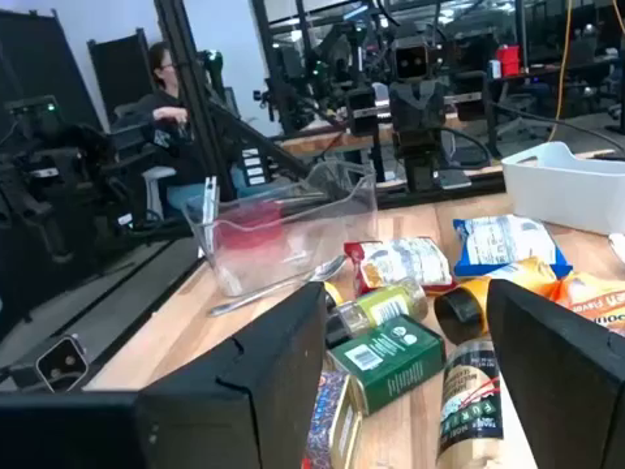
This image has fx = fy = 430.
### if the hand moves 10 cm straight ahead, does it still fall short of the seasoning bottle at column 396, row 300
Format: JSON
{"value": true}

